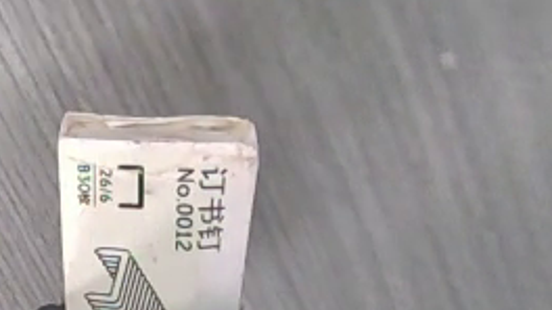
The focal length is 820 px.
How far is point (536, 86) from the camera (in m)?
0.211
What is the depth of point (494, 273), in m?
0.224
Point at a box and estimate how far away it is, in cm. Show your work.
Pixel: (153, 189)
Edges: (66, 284), (241, 289)
Span in pixels = √((241 - 66)² + (289 - 284)²) = 175 px
Real span ≈ 2.8 cm
Distance = focal length · real span / span in pixels = 820 · 2.8 / 175 = 13.1 cm
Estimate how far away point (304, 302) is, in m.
0.220
